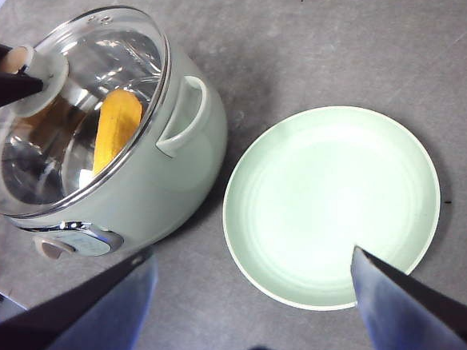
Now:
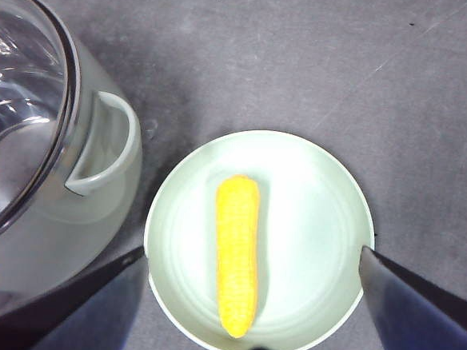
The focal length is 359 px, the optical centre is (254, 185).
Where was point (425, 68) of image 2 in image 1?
out of view
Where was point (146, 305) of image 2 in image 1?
[225, 262]
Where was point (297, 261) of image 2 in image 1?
[361, 227]
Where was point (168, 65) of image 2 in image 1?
[255, 65]
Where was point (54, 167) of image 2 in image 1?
[147, 129]
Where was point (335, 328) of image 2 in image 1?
hidden
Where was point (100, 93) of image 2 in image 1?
[185, 77]
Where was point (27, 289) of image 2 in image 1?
[134, 233]
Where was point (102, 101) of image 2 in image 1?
[186, 82]
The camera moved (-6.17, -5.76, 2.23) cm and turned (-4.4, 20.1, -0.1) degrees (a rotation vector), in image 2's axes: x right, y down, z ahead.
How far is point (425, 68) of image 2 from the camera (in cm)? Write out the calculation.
In image 1: out of view, so can't triangulate
Depth: about 39.1 cm
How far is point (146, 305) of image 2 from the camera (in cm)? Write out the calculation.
In image 1: (225, 262)
Lens distortion: small
With the camera's turn undone = (225, 262) rotated by (4.4, -20.1, 0.1) degrees = (90, 239)
Shift in y = 239 - 305 = -66 px
Pixels from centre = 239 - 185 = 54 px
Depth = (focal length * move down - pixels from centre * move ahead) / shift = (359 * (-5.76) - 54 * 2.23) / (-66) = (-2067.84 - 120.42) / (-66) = -2188.26 / (-66) = 33.2 cm
